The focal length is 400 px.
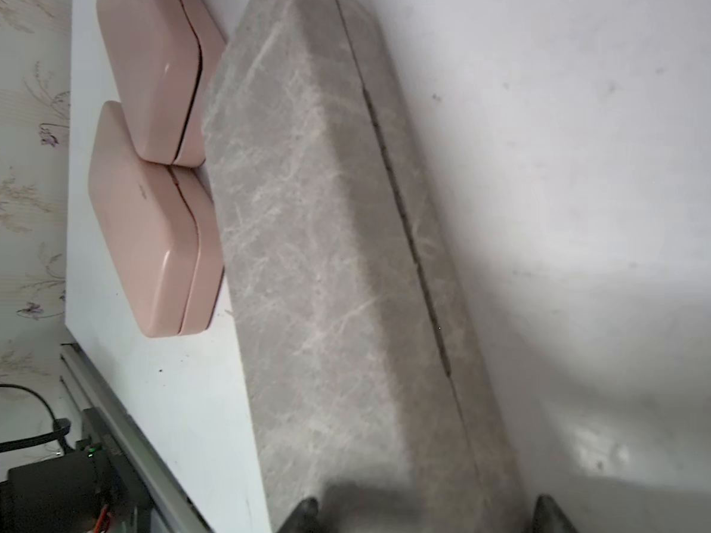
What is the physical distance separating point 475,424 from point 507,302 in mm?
29

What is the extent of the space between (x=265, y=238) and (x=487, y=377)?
0.073 meters

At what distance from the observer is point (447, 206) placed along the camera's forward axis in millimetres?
110

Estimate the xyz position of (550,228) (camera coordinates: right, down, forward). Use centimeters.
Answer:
(4.5, -0.8, 8.8)

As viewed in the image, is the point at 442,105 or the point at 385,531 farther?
the point at 442,105

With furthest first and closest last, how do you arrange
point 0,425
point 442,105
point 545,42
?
point 0,425
point 442,105
point 545,42

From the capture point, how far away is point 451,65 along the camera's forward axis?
0.111 meters

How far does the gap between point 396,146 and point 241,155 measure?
53mm

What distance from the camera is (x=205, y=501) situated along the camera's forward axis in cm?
23.5

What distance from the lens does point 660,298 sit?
71mm

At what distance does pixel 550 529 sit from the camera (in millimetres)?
75

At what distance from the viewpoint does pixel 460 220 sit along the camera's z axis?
107 mm

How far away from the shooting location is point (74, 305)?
1.774ft

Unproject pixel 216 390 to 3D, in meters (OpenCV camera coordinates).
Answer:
(-0.073, 0.063, 0.227)

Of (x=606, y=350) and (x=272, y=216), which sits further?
(x=272, y=216)

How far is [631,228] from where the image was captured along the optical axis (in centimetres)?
7.5

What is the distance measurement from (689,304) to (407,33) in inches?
4.04

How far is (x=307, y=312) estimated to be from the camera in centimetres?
10.4

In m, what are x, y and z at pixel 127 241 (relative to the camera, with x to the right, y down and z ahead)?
(-0.125, -0.012, 0.248)

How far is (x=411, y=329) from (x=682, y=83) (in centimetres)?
7.0

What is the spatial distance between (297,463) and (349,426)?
24 mm

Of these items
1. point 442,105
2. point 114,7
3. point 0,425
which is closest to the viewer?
point 442,105

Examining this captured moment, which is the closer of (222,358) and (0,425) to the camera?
(222,358)
